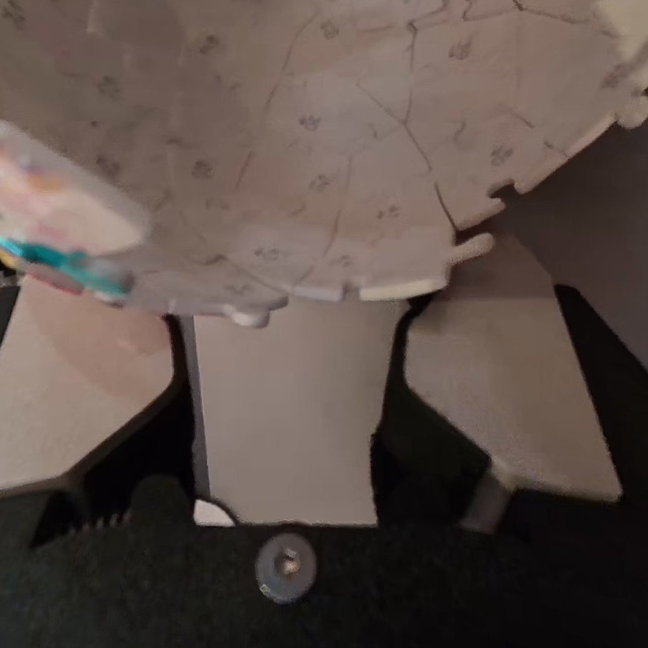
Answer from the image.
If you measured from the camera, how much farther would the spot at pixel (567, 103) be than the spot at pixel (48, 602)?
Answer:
1.5 in.
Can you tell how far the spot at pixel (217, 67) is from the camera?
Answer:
4.6 in.
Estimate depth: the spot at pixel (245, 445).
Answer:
11.4 in.
